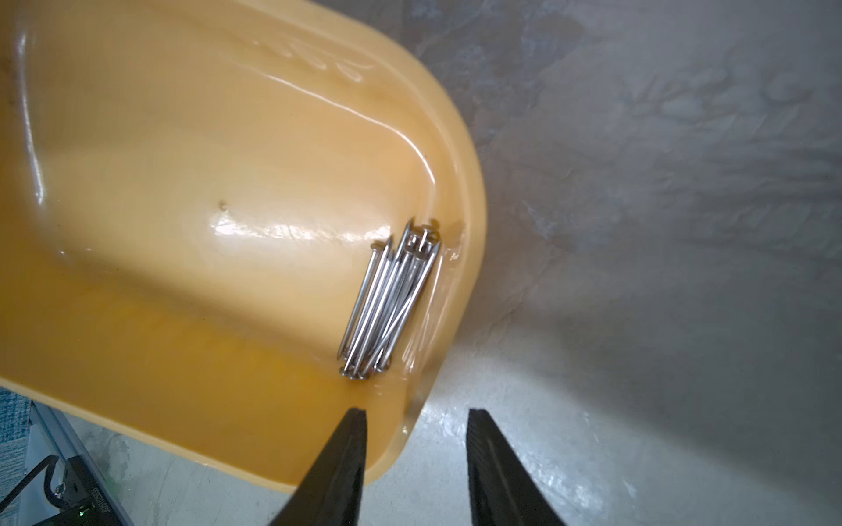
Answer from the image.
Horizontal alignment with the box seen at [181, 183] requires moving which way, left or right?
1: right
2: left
2
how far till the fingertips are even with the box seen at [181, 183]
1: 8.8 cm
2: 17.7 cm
1
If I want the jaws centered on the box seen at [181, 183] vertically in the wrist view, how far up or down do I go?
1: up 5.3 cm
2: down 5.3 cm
1
